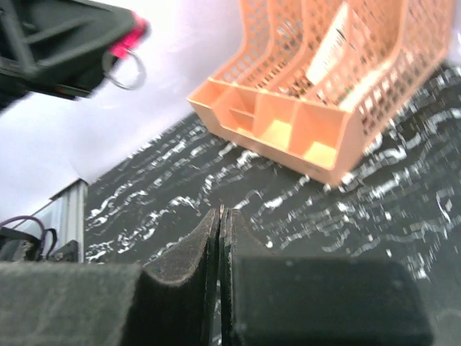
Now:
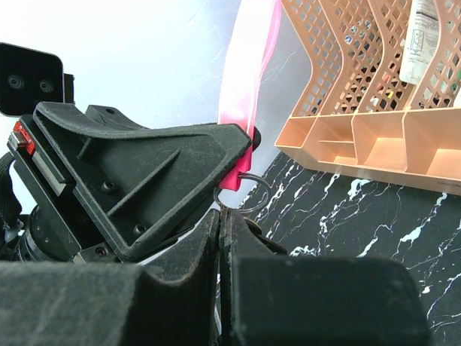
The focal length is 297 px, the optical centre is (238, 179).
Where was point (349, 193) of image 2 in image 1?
[238, 160]
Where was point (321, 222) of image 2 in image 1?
[207, 180]
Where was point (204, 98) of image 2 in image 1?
hidden
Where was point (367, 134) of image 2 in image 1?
[267, 113]
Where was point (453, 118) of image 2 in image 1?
[331, 119]
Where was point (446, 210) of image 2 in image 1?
[304, 189]
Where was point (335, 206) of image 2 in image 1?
[223, 169]
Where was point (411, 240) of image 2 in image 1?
[273, 208]
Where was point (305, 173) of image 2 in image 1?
[208, 136]
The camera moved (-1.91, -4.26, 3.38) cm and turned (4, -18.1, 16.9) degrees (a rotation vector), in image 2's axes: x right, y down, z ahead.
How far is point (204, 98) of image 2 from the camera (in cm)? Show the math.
Same point in image 1: hidden, so can't triangulate
Depth by eye ~ 64.0 cm
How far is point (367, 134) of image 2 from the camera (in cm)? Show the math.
Same point in image 1: (267, 113)
Lens distortion: small
With the camera's turn undone = (267, 113) rotated by (-4, 18.1, -16.9) degrees = (346, 110)
Parallax in y = 110 - 134 = -24 px
Pixels from centre = 110 - 179 = -69 px
Depth = (focal length * move down - pixels from centre * move ahead) / parallax = (297 * (-4.26) - (-69) * 3.38) / (-24) = (-1265.22 - (-233.22)) / (-24) = -1032 / (-24) = 43.0 cm
